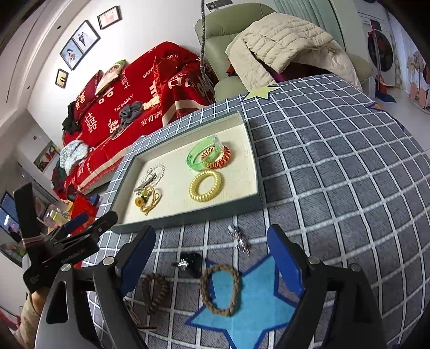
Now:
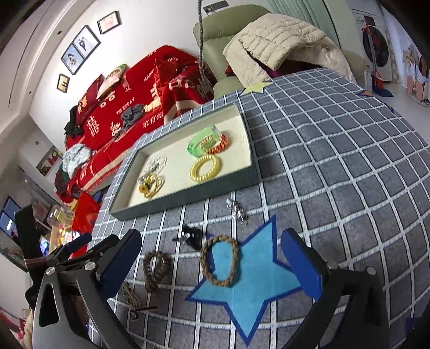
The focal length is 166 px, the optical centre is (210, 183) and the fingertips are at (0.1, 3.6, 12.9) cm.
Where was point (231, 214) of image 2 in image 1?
[233, 242]
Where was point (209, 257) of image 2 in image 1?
[209, 285]
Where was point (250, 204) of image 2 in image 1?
[254, 232]
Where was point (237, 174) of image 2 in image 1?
[241, 200]
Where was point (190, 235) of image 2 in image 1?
[189, 263]
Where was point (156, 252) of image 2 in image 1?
[154, 274]
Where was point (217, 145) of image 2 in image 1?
[219, 159]
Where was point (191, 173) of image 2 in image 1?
[190, 190]
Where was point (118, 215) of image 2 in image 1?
[113, 229]
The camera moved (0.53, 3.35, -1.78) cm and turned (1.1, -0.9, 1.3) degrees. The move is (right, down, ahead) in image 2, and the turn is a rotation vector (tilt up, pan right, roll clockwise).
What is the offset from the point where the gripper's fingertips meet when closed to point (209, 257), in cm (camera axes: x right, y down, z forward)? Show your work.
Match in image 1: (209, 285)
Lens distortion: too large to triangulate
Depth ≈ 17.8 cm
Right of the camera ≈ -0.1 cm
Down from the camera ≈ 8.6 cm
Offset = (right, down, depth) − fingertips = (-0.1, 8.6, 17.8) − (0.1, 3.6, 12.9) = (-0.2, 5.0, 4.9) cm
If I closed now, would that point be between the fingertips? no
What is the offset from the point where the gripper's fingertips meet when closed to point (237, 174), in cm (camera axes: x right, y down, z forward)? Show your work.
Match in image 1: (241, 200)
Lens distortion: small
Without the rotation = (241, 200) rotated by (-1.1, 0.9, -1.3) degrees = (244, 203)
Disparity in y = 203 − 174 = 29 px
Pixels from centre = 203 − 183 = 20 px
Depth = (focal length × move down − pixels from centre × move ahead) ÷ disparity = (166 × 3.35 − 20 × (-1.78)) ÷ 29 = (556.1 − (-35.6)) ÷ 29 = 591.7 ÷ 29 = 20.4 cm
Right of the camera = (x − centre x) × depth ÷ focal length = (237 − 210) × 20.4 ÷ 166 = 3.3 cm
Down from the camera = (y − centre y) × depth ÷ focal length = (174 − 183) × 20.4 ÷ 166 = -1.1 cm
Offset = (right, down, depth) − fingertips = (3.3, -1.1, 20.4) − (0.1, 3.6, 12.9) = (3.2, -4.7, 7.5) cm
If I closed now, would that point be between the fingertips? no
